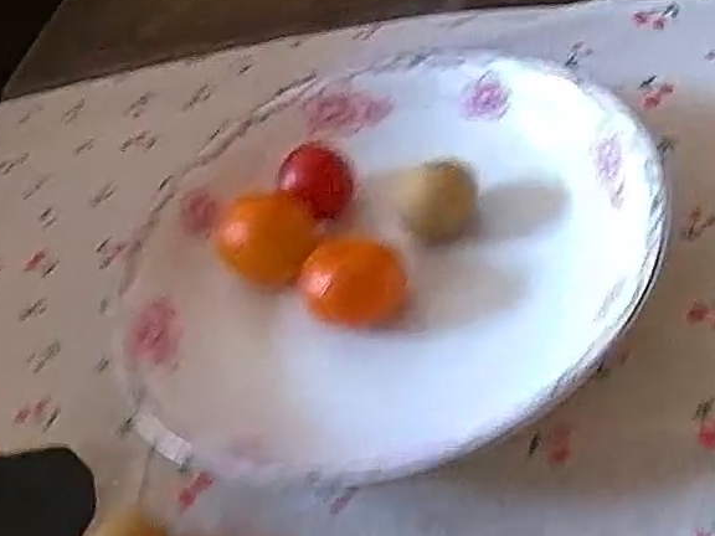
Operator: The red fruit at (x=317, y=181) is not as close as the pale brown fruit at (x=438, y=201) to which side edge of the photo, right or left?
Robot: Right.
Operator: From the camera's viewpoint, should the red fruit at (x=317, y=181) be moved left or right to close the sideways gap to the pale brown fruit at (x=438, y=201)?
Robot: Right.
